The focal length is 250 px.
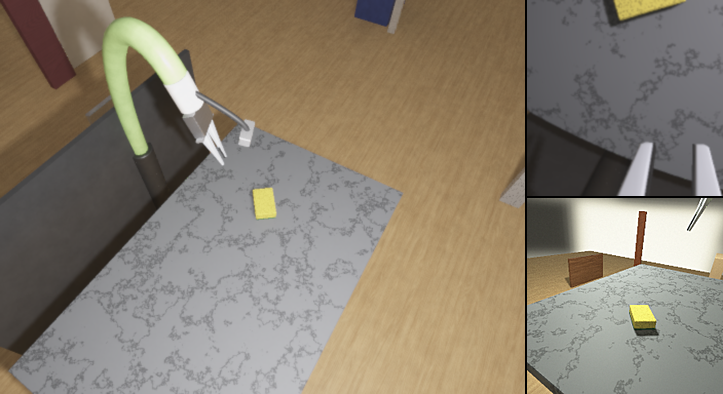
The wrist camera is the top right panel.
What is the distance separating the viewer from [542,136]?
30.11 inches

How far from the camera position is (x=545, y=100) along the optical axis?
0.465 meters

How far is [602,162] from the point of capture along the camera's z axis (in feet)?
2.348

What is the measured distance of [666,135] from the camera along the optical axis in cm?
43.0

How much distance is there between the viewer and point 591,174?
2.287ft

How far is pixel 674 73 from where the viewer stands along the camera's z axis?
1.270 ft

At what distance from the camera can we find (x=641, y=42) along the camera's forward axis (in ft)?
1.256

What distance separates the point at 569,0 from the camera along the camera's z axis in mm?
389

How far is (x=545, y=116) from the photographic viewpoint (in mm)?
478
